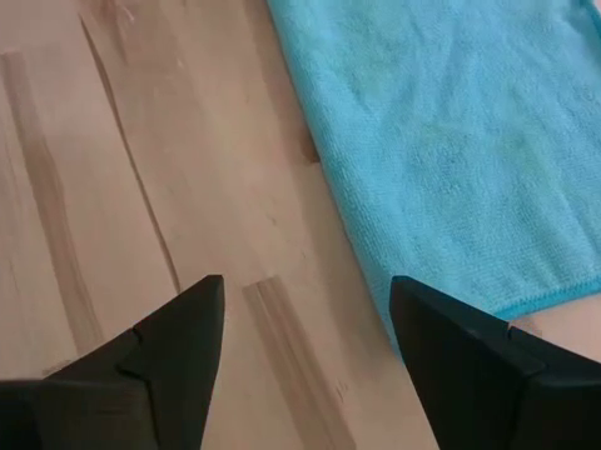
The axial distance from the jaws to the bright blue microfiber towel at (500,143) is 11.6 cm.
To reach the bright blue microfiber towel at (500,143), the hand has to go right.
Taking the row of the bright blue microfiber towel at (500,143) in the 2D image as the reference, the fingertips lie below it.
